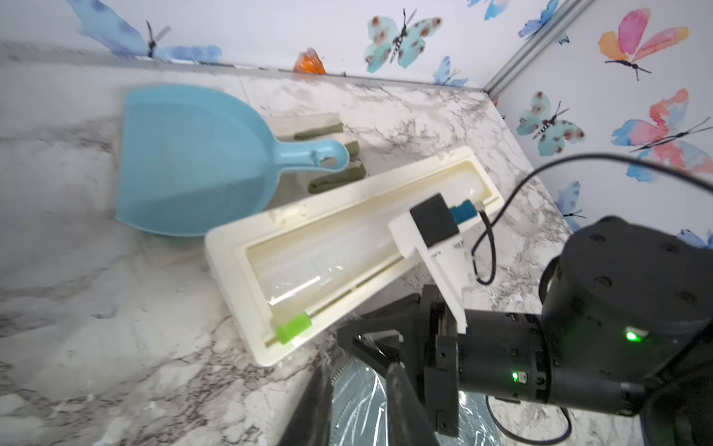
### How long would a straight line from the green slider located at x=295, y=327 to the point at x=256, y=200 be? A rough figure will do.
5 inches

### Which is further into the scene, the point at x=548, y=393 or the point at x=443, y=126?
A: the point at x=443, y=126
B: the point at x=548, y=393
A

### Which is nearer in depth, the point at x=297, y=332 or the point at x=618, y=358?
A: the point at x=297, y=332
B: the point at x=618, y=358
B

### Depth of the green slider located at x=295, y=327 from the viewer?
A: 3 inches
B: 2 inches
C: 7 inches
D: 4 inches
C

